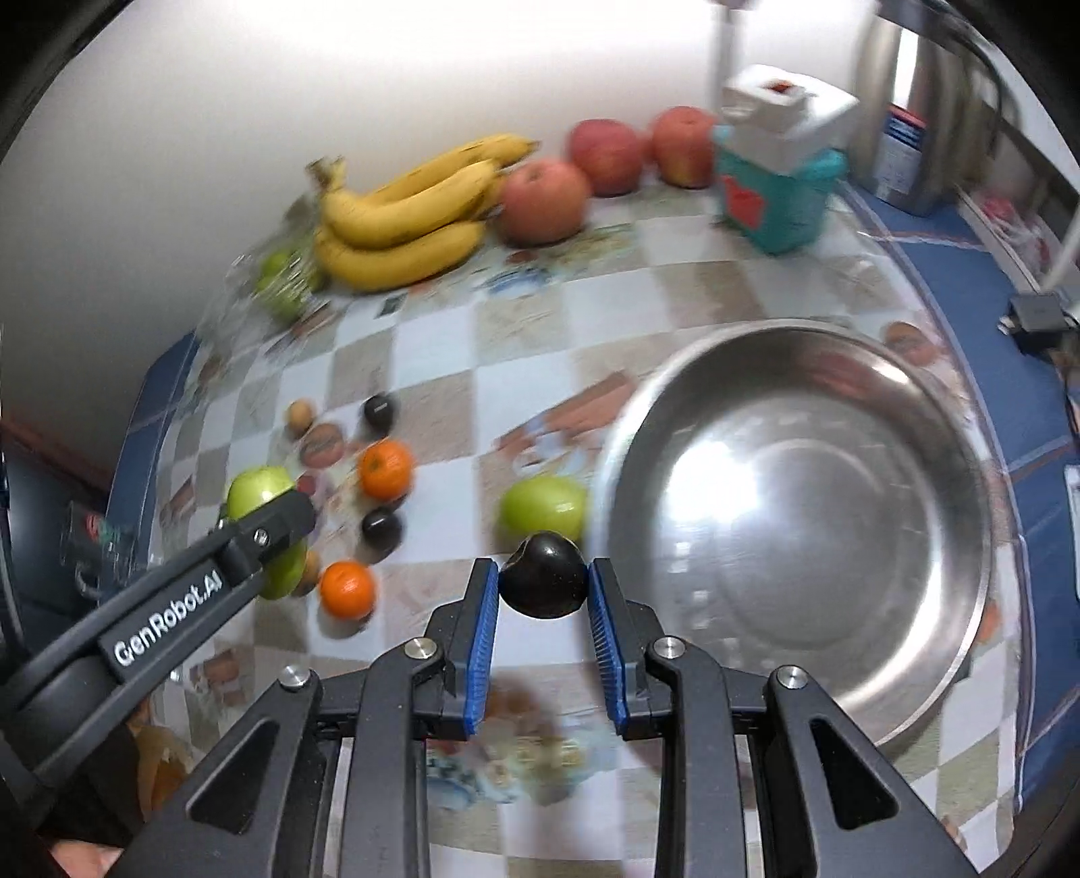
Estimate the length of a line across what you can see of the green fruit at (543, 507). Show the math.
Physical span ≈ 4.2 cm
Edge pixels: (500, 505), (584, 509)
Span in the image = √((584 - 500)² + (509 - 505)²) = 84 px
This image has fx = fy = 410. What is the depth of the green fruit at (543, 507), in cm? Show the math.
Distance from the camera = focal length × physical span / span in the image = 410 × 4.2 / 84 = 20.5 cm
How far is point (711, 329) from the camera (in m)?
0.238
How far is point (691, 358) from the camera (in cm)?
19.9
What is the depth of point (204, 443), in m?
0.340
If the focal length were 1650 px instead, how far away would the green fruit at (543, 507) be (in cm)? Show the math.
Distance from the camera = focal length × physical span / span in the image = 1650 × 4.2 / 84 = 82.5 cm
